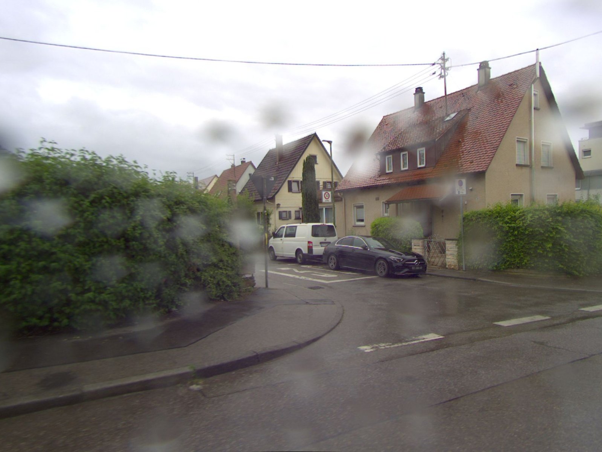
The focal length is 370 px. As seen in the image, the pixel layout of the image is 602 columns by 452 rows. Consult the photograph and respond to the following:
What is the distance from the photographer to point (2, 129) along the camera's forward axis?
13.9 ft

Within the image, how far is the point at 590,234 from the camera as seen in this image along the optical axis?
12920 mm

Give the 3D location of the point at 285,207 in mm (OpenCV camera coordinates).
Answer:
(-1421, -1635, 33603)

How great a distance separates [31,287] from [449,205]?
56.3 ft

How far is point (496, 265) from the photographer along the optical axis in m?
13.2

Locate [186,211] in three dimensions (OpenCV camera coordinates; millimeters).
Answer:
(-1868, -229, 6025)

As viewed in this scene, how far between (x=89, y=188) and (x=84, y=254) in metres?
0.81

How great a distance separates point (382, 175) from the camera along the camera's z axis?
844 inches

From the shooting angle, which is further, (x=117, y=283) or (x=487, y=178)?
(x=487, y=178)

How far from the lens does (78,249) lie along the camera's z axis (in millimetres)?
4628

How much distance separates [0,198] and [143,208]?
5.19 ft

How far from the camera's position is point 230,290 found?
8120mm

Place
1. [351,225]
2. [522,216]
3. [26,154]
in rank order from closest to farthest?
[26,154] < [522,216] < [351,225]

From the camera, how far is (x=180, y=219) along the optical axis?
5698 millimetres

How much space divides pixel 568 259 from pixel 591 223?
1.57 meters

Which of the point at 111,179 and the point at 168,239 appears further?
the point at 168,239

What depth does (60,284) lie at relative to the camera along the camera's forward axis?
4635mm

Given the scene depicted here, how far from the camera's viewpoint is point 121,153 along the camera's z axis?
194 inches

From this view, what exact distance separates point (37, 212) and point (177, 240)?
1888 mm

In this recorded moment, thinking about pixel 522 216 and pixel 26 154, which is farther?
pixel 522 216

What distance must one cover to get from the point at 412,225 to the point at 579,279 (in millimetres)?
6287

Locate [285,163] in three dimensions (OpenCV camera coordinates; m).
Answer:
(-1.52, -5.64, 34.88)

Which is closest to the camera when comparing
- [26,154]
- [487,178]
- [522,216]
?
[26,154]
